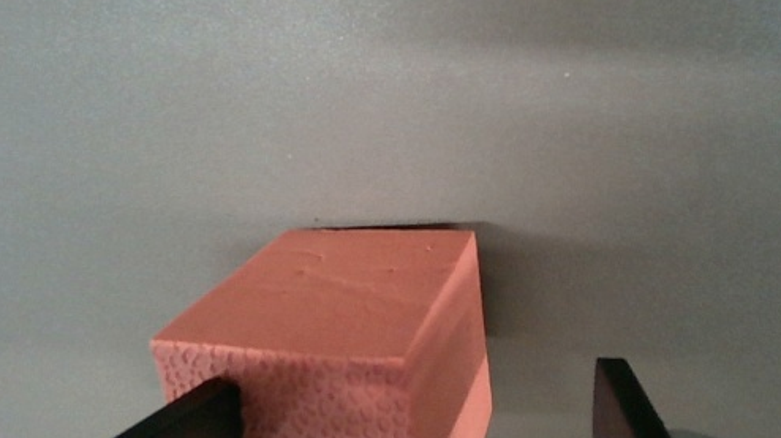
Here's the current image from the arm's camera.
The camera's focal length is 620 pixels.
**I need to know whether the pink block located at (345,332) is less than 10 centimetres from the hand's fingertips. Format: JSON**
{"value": true}

